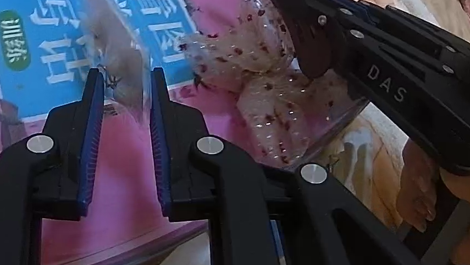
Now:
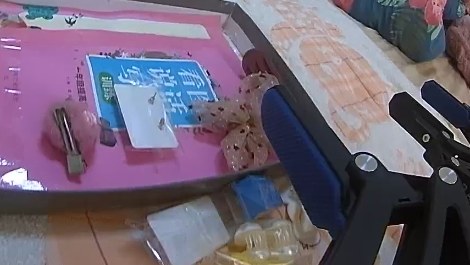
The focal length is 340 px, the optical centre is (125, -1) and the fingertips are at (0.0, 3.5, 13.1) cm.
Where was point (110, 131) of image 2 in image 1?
[18, 126]
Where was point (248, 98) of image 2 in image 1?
[255, 30]
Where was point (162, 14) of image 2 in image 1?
out of view
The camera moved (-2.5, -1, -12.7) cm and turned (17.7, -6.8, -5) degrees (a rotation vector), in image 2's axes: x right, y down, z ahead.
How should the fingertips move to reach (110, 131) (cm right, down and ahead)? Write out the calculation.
In image 1: (18, 126)
Lens distortion: significant, but it mostly cancels in the depth
With the camera's turn undone = (18, 126) rotated by (-17.7, 6.8, 5) degrees = (29, 248)
Disparity in y = 248 − 131 = 117 px
Pixels from centre = 248 − (-1) = 249 px
Depth = (focal length × move down − pixels from centre × move ahead) / disparity = (340 × (-1) − 249 × (-12.7)) / 117 = (-340 − (-3162.3)) / 117 = 2822.3 / 117 = 24.1 cm
Right of the camera ≈ -1.1 cm
Down from the camera ≈ 10.0 cm
From the fingertips = (right, down, depth) − fingertips = (-1.1, 10.0, 24.1) − (0.0, 3.5, 13.1) = (-1.1, 6.5, 11.0) cm
Would closing now pinch that exact spot? no
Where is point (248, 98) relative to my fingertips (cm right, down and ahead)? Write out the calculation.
In image 1: (255, 30)
Lens distortion: too large to triangulate
Estimated depth ≈ 27.9 cm
Right of the camera ≈ 10.9 cm
Down from the camera ≈ 8.9 cm
From the fingertips = (right, down, depth) − fingertips = (10.9, 8.9, 27.9) − (0.0, 3.5, 13.1) = (10.9, 5.4, 14.8) cm
Would closing now pinch that exact spot? no
